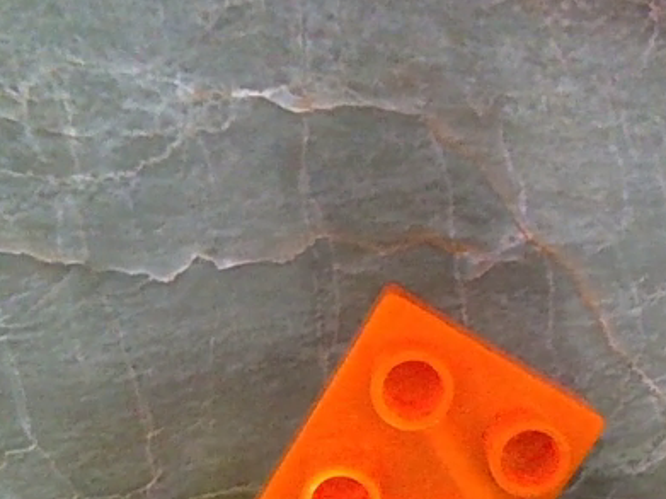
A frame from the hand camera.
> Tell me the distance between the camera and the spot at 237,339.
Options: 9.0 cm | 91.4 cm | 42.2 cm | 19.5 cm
9.0 cm
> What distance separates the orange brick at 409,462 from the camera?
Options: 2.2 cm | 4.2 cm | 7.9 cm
7.9 cm
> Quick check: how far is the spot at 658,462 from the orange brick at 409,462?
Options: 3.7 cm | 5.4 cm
3.7 cm
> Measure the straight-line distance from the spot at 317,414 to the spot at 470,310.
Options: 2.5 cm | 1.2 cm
2.5 cm
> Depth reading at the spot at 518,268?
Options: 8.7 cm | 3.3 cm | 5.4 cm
8.7 cm
